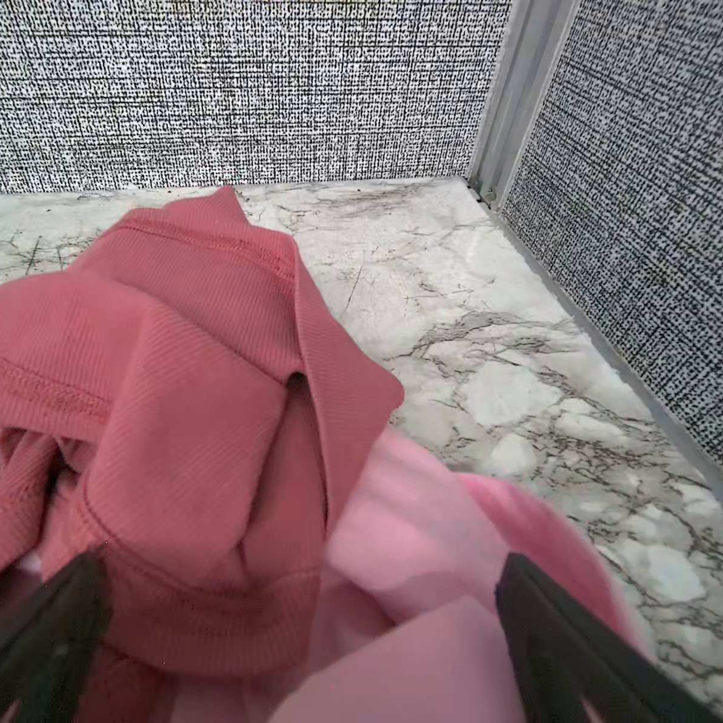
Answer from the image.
Question: Which way should you move, and how far in each direction, so you point directly at the rose-red cloth at pixel (145, 408)? Report lengths in centimetres. Answer in JSON. Use signs: + is right and down.
Answer: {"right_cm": -4.0, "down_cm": -2.8}

Question: I need the approach-axis distance from the fingertips to the rose-red cloth at pixel (145, 408). Report lengths in centimetres. Answer in JSON.
Answer: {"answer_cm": 2.6}

Question: Which way should I jog the tool to line it up with the brighter pink cloth at pixel (398, 563), left or right? Answer in JSON.
Answer: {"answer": "right"}

Question: What's the along-axis gap between the gripper tips and the brighter pink cloth at pixel (398, 563)? Report lengths in centimetres. Answer in JSON.
Answer: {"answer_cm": 1.6}

